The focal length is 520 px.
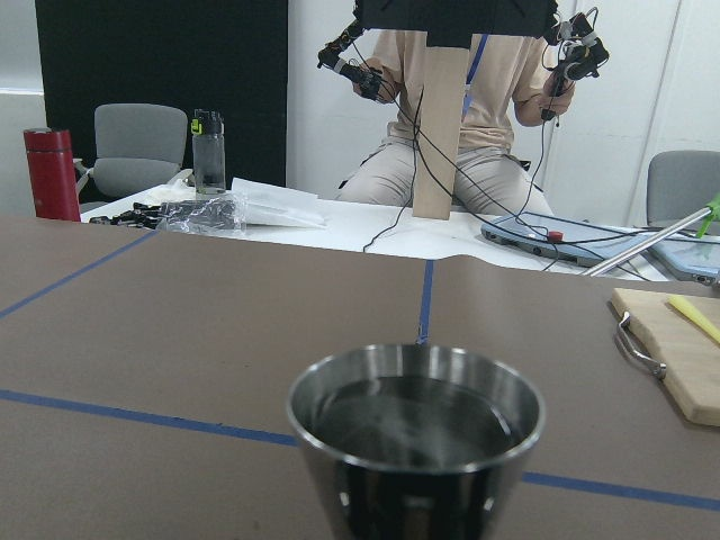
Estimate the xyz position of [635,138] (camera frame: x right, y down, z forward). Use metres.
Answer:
(1.264, -0.618, 2.406)

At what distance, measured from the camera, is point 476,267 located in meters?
0.693

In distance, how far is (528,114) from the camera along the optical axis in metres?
1.581

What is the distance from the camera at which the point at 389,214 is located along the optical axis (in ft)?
4.345

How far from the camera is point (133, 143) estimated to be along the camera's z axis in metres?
2.350

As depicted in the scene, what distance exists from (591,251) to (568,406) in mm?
695

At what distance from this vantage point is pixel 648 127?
93.79 inches

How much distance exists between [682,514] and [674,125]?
8.284 ft

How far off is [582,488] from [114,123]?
8.155 ft

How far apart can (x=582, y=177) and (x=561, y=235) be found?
1629 mm

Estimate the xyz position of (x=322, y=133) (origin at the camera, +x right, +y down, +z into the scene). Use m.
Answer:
(-0.186, -0.677, 2.535)

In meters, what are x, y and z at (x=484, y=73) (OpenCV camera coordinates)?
(0.381, -0.614, 1.612)

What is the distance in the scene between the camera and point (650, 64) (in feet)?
7.506

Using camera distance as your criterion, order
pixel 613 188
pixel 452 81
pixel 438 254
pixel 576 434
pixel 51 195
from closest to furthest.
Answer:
pixel 576 434
pixel 51 195
pixel 438 254
pixel 452 81
pixel 613 188

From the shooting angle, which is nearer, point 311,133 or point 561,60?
point 561,60

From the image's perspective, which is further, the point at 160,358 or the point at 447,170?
the point at 447,170

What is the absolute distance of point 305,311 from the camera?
1.796 feet

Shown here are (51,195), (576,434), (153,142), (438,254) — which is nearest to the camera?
(576,434)

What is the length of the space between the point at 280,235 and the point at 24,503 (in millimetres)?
836

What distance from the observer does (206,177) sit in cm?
117.6

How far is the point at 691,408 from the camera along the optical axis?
40.0 centimetres

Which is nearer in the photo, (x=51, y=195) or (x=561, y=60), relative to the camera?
(x=51, y=195)

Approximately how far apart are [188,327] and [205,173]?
2.462ft
